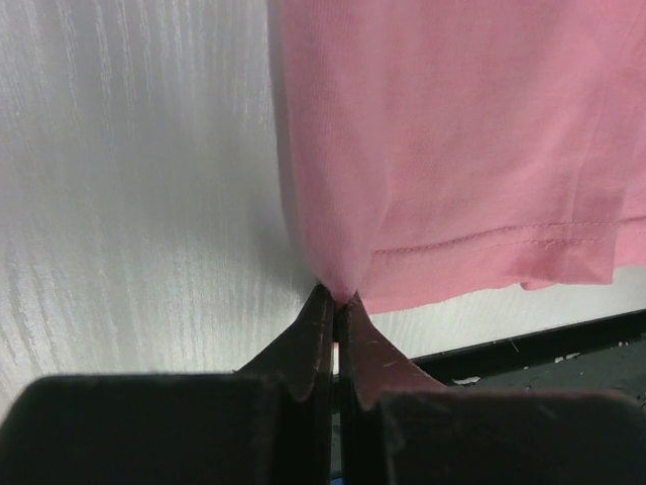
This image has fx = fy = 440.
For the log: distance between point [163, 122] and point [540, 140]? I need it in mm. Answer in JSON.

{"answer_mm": 109}

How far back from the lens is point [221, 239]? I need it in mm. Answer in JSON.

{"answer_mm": 123}

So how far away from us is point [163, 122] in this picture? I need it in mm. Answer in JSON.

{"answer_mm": 100}

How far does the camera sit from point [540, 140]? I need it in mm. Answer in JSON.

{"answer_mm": 133}

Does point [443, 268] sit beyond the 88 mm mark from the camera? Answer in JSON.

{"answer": true}

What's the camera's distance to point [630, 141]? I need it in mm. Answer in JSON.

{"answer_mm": 142}

